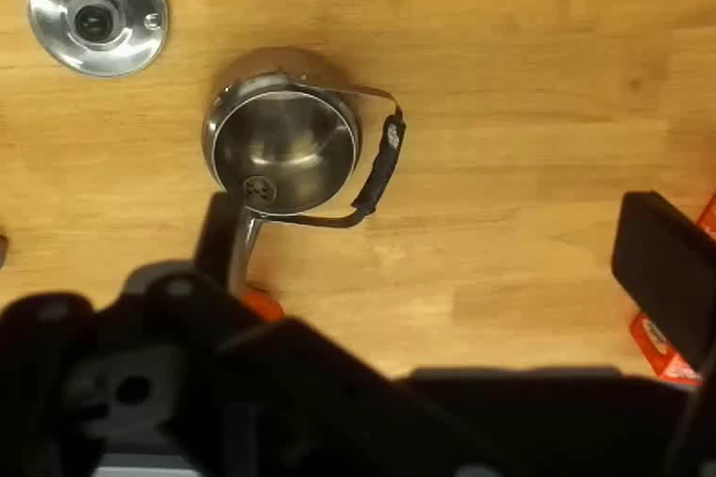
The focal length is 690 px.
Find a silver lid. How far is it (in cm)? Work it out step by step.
Pixel: (96, 1)
Endpoints: (29, 10), (166, 10)
Size in the image = 166 - 29 = 137 px
Real size: about 9.3 cm
Depth = focal length * real size / size in the image = 690 * 9.3 / 137 = 46.8 cm
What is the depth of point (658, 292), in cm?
14.4
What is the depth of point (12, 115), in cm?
52.5
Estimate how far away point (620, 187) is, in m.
0.586
